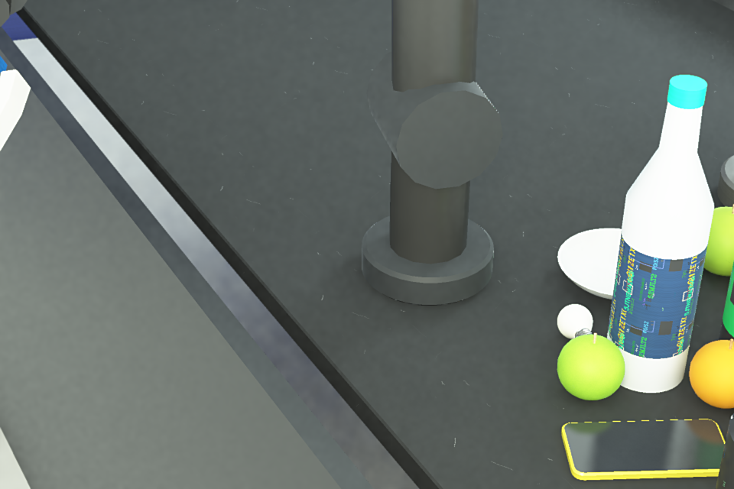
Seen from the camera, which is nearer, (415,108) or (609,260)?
(415,108)

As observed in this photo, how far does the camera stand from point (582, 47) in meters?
1.855

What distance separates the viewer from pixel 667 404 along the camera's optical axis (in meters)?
1.198

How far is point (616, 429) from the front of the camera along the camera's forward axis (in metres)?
1.157

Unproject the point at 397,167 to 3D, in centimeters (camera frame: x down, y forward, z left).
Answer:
(-7.6, 129.0, -3.0)

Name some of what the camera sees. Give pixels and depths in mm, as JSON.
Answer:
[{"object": "bottle", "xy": [663, 249], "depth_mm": 1126}]

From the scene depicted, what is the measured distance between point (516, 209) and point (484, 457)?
16.52 inches

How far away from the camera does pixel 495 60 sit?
1.817 m

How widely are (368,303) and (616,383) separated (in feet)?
0.911

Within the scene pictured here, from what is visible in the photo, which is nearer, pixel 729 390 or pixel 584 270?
pixel 729 390

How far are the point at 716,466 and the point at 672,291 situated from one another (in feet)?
0.511

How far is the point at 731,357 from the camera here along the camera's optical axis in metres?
1.165

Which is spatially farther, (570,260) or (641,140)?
(641,140)

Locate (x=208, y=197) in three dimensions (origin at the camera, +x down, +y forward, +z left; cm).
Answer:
(-5.4, 150.2, 18.3)

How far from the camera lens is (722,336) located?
124.0 centimetres

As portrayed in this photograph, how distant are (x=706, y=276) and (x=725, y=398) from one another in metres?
0.237

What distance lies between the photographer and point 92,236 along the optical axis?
1.358m

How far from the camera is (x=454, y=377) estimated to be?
4.035 ft
